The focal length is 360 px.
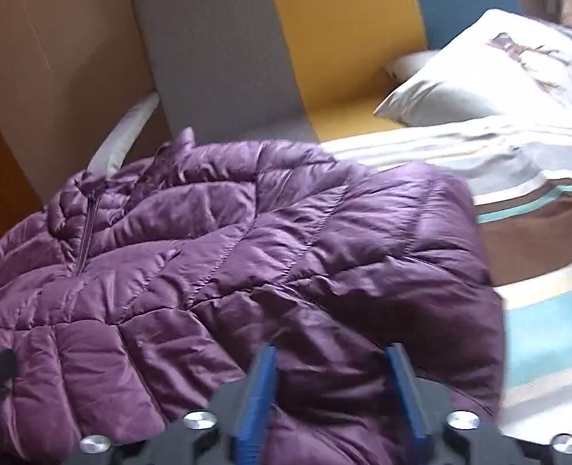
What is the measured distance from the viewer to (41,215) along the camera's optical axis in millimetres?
321

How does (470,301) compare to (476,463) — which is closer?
(476,463)

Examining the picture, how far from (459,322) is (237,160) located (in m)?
0.20

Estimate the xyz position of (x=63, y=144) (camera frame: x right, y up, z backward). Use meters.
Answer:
(-0.976, 0.399, -1.302)

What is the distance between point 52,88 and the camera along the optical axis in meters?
1.14

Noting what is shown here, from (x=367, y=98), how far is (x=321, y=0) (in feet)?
0.98

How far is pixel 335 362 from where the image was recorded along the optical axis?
12.4 centimetres

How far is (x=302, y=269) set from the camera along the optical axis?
0.16 metres

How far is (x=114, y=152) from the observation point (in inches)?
23.99

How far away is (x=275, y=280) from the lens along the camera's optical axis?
0.530 ft

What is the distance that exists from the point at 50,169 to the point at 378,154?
1617 millimetres

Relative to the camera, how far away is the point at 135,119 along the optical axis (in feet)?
2.44

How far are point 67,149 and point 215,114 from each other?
86.4 cm

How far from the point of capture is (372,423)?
10.8 centimetres

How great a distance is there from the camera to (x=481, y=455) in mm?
55

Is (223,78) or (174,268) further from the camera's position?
(223,78)

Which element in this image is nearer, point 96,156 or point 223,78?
point 96,156

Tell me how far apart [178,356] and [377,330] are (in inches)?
3.61

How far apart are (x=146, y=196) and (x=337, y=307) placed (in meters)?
0.21

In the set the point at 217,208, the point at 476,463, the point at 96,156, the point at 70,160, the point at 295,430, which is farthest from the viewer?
the point at 70,160

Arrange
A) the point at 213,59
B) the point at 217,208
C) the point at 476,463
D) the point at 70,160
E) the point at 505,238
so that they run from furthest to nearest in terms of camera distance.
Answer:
the point at 70,160, the point at 213,59, the point at 217,208, the point at 505,238, the point at 476,463

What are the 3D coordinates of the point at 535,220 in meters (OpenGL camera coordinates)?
(0.152, 0.011, -0.180)

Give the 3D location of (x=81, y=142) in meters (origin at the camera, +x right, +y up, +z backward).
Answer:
(-0.877, 0.394, -1.306)
